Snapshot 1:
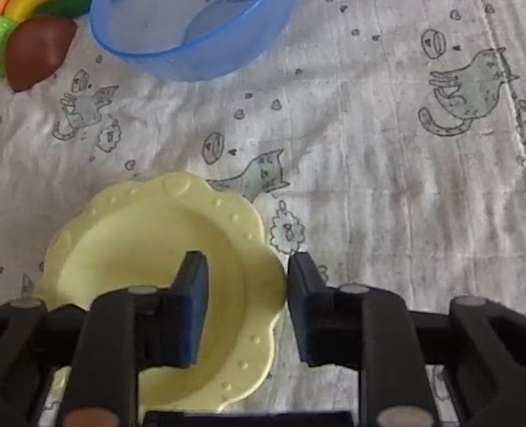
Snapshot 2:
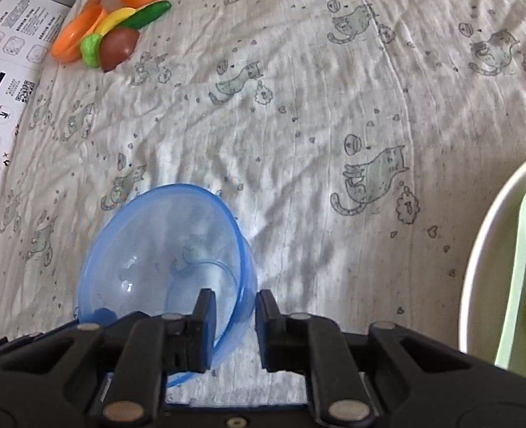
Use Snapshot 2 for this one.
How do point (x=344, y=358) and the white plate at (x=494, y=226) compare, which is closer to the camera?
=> point (x=344, y=358)
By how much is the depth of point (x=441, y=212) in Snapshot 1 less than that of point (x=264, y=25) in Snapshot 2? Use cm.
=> 11
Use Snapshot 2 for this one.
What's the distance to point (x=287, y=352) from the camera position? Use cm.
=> 10
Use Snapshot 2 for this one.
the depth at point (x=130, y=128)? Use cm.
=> 30
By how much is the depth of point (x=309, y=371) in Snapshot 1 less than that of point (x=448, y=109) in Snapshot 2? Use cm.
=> 3
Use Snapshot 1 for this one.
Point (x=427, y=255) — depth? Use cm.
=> 18
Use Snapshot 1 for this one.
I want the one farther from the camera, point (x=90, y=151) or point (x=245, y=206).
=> point (x=90, y=151)
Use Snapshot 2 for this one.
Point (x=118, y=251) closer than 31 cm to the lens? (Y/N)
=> Y
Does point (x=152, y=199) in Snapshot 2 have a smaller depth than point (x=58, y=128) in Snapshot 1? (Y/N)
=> Y
